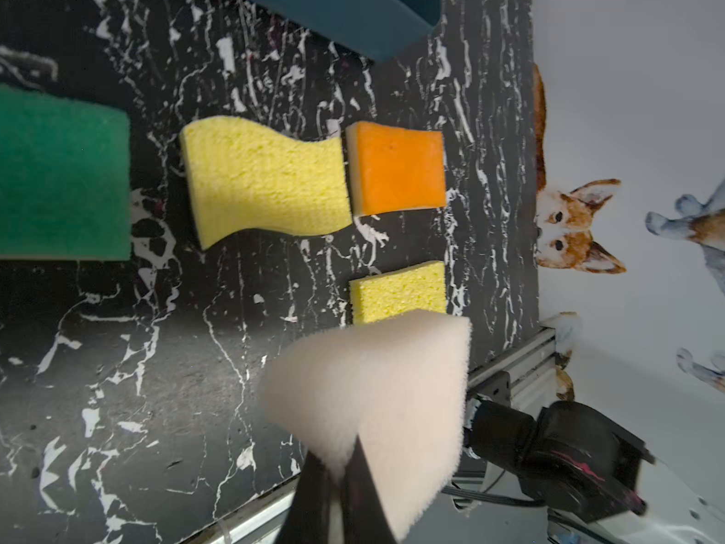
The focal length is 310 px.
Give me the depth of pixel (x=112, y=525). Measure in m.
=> Roughly 0.16 m
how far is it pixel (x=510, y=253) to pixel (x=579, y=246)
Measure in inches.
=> Roughly 7 in
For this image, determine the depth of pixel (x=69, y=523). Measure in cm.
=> Roughly 15 cm
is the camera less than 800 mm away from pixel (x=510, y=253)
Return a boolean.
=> True
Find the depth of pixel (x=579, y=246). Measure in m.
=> Roughly 0.57 m
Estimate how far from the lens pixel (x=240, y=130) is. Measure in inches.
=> Roughly 7 in
